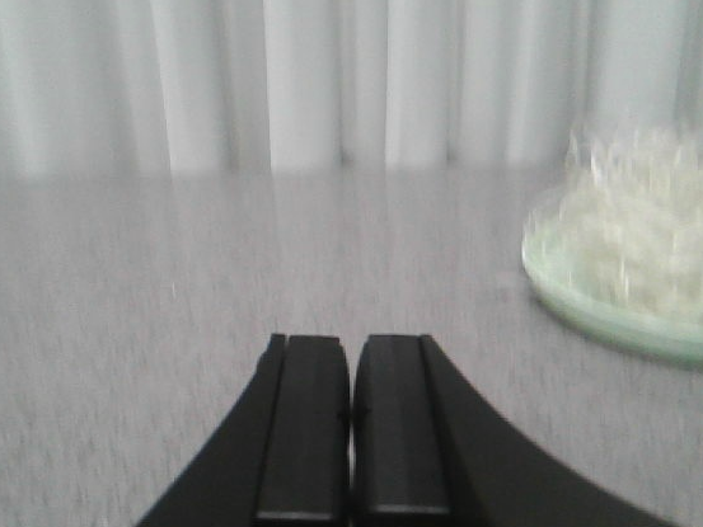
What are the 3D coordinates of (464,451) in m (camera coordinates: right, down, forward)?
(0.014, 0.023, 0.078)

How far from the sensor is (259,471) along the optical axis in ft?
0.254

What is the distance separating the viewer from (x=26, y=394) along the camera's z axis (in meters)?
0.304

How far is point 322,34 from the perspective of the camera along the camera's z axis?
66.7 cm

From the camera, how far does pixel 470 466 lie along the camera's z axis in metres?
0.074

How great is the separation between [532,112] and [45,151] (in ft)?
1.825

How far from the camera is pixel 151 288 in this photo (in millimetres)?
414

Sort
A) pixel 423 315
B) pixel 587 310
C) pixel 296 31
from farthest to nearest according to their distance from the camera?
1. pixel 296 31
2. pixel 423 315
3. pixel 587 310

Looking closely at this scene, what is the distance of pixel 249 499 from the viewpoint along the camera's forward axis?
0.072 metres

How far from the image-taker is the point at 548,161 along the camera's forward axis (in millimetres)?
717

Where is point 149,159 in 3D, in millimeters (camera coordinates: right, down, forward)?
(-242, -125, 746)

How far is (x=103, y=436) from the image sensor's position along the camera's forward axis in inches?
10.67

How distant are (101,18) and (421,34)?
0.352 metres

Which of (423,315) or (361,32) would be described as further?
(361,32)

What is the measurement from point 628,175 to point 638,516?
0.322 m

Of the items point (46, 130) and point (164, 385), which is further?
point (46, 130)

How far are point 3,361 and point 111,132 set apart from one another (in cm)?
45.8

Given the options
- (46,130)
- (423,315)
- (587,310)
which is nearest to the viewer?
(587,310)

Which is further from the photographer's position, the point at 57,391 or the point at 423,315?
the point at 423,315

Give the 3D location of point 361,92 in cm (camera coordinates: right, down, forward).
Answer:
(1.2, -19.9, 71.5)

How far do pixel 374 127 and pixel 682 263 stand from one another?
456 millimetres

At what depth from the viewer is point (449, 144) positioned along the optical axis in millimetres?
730

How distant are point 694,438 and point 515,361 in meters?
0.085
